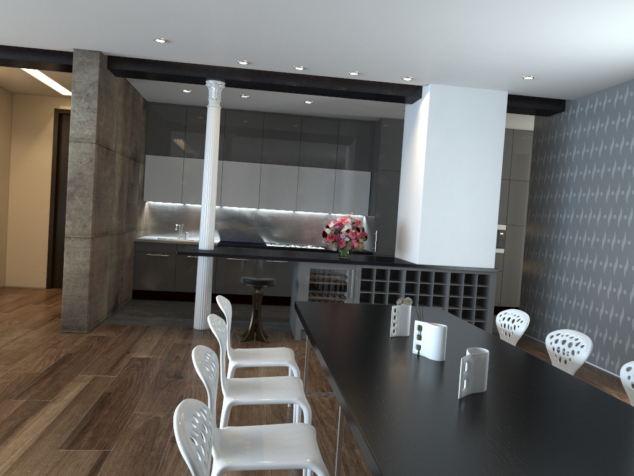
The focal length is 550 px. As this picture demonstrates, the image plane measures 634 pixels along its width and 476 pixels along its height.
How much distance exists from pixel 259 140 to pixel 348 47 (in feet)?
12.4

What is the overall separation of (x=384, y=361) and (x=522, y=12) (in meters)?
2.85

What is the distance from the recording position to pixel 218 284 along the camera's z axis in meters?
8.29

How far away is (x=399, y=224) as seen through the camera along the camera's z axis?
23.4 ft

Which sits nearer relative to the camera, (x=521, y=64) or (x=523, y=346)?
(x=521, y=64)

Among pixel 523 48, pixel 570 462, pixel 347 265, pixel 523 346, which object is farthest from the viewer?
pixel 523 346

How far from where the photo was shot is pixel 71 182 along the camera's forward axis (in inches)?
228

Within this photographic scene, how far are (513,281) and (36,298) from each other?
7.23 metres

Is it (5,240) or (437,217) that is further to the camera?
(5,240)

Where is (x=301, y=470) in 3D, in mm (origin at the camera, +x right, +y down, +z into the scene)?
(-88, 1297, 3070)

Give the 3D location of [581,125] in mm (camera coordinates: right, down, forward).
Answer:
(3079, -1307, 6388)

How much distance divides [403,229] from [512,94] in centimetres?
209

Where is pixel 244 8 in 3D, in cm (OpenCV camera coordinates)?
(-56, -179, 428)

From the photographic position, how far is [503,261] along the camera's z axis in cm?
883

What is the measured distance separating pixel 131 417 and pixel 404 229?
4210 mm

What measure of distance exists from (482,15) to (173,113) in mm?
5578

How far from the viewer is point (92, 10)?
4562mm

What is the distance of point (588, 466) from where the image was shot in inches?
64.5

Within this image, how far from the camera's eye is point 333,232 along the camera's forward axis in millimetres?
6403

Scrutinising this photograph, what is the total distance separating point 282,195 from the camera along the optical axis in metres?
8.76

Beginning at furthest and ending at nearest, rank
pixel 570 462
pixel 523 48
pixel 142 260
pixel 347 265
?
pixel 142 260
pixel 347 265
pixel 523 48
pixel 570 462

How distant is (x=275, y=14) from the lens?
14.4 ft
